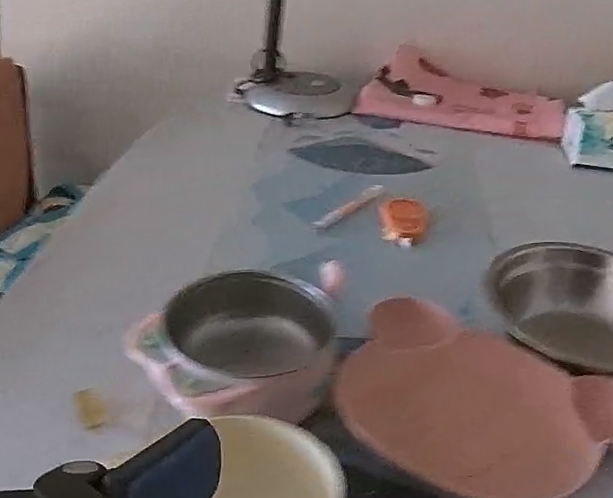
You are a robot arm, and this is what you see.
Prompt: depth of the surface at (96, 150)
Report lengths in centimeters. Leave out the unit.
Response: 138

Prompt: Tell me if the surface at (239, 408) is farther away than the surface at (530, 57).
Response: No.

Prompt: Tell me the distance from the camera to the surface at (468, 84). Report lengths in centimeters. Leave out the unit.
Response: 122

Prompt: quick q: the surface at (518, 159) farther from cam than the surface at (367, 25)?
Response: No.

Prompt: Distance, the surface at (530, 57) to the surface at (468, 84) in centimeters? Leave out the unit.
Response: 13

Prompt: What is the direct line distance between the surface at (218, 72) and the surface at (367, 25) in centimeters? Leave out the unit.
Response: 30

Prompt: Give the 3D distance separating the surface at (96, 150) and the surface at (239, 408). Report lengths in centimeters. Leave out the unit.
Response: 110

